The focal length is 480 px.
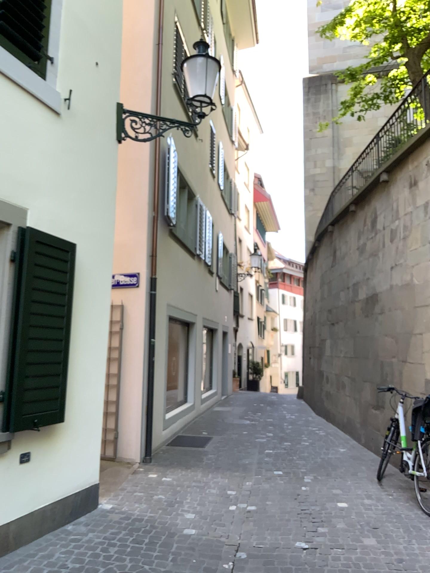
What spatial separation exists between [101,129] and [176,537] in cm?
391

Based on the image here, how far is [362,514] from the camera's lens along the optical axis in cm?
444

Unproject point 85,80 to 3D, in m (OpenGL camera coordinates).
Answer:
(-1.25, 1.95, -4.59)

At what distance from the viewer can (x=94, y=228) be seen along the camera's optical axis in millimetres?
4730

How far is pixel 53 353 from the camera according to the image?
391 centimetres

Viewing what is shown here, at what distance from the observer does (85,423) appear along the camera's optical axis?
4496 millimetres

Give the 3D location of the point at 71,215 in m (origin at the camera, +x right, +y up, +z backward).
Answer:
(-1.30, 0.63, -4.36)

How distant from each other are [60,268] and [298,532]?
2993mm

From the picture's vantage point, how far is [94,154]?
480cm

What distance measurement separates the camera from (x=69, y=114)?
4.34 metres

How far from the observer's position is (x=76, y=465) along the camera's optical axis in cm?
433

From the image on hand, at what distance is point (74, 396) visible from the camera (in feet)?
14.3

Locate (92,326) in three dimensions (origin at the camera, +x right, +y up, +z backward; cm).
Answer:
(-118, -40, -459)

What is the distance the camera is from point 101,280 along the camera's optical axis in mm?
4789

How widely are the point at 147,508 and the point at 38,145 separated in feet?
11.3

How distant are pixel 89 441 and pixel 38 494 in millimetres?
770
